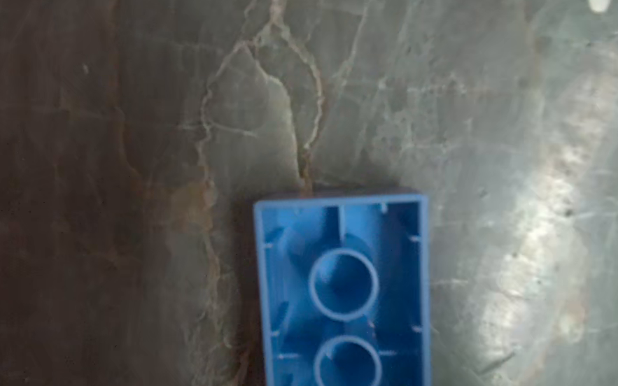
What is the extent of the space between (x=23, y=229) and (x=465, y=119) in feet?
0.354

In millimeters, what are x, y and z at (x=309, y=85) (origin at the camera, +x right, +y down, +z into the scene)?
(0, -22, 108)

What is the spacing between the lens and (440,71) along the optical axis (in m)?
0.106

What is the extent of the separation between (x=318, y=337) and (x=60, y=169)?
0.236 ft

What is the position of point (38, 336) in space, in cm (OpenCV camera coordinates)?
(-6.8, 3.4, 11.9)

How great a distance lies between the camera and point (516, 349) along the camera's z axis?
0.109 meters

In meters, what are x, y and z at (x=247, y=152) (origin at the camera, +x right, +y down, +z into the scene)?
(-0.014, -0.009, 0.111)

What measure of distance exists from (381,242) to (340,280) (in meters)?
0.012

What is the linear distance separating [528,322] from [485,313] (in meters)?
0.010

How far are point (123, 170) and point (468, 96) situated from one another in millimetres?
81

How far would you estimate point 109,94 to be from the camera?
0.112 m

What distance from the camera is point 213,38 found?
109 millimetres

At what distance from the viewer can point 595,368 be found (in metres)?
0.108

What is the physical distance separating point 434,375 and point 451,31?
0.074 meters

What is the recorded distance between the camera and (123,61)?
0.112m

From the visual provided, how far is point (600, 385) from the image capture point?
0.108 meters

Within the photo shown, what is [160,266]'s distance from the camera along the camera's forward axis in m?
0.115

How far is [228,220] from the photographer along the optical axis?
0.112 metres
